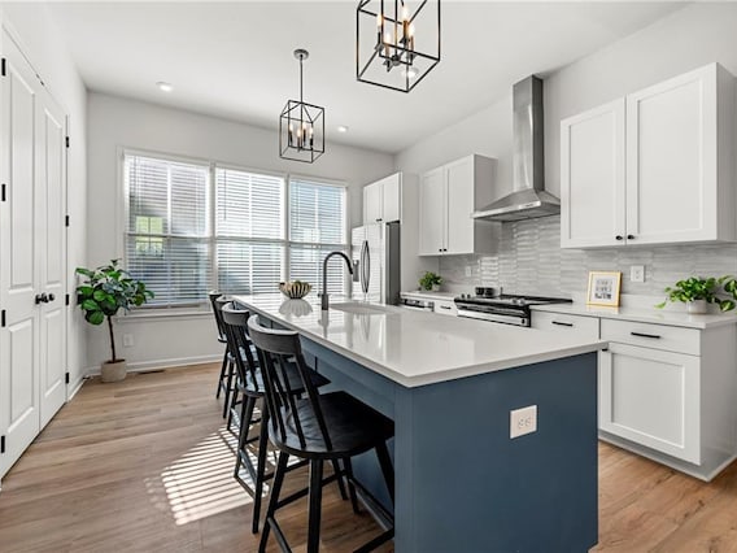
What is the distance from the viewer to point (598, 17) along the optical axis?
280cm

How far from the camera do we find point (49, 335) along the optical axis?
2.68m

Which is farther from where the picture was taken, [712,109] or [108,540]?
[712,109]

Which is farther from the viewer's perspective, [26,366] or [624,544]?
[26,366]

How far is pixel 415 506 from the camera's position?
3.31 ft

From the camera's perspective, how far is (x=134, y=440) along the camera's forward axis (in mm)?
2454

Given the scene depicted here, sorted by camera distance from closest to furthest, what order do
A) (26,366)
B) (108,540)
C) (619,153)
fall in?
(108,540), (26,366), (619,153)

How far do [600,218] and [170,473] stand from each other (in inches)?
132

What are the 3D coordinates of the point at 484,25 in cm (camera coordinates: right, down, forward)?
(88, -192, 287)

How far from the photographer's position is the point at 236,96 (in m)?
3.99

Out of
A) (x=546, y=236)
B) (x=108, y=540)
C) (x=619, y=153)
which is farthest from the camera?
(x=546, y=236)

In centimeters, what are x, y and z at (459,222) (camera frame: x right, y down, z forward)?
(102, -61, 424)

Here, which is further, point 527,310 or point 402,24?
point 527,310

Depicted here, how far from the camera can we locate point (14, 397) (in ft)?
6.90

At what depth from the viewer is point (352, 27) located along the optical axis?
2893 mm

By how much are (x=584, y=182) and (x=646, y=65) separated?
974 millimetres

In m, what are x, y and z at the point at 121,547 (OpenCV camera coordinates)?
(-1.03, 1.13, 1.50)

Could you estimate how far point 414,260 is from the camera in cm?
490

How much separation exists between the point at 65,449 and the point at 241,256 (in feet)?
9.25

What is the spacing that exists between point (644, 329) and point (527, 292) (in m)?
1.55

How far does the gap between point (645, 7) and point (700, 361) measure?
95.6 inches

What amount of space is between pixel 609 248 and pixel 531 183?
0.93m

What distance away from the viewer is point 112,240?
13.1 feet
